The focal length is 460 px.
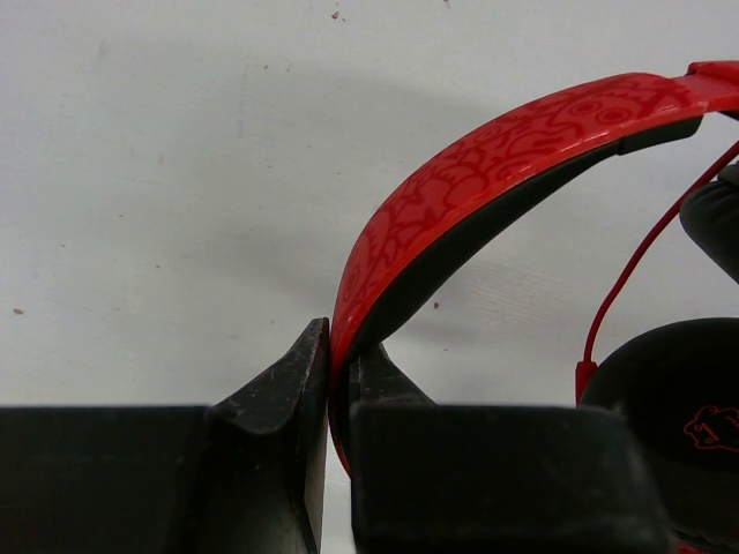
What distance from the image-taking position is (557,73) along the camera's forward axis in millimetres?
379

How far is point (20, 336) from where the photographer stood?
33.0 centimetres

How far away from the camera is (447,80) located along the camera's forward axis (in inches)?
14.57

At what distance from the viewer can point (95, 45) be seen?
1.130 ft

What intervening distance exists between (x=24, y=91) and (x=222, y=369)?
0.257 meters

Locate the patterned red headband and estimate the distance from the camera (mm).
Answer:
(497,162), 91 mm

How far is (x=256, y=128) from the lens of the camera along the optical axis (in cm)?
35.4

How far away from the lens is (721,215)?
0.380 ft

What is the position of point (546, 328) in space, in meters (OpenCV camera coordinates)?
(0.152, 0.038, 0.368)

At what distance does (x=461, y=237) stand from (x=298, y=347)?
50 mm

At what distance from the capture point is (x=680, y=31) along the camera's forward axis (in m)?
0.392

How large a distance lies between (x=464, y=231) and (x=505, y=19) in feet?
1.204

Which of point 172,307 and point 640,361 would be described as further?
point 172,307

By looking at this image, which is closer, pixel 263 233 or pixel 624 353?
pixel 624 353

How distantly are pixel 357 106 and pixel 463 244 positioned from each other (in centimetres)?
29.8

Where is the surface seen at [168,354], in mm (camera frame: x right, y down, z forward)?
(-145, 55, 340)

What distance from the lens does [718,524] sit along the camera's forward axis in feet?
0.447

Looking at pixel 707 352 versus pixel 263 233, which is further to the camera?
pixel 263 233
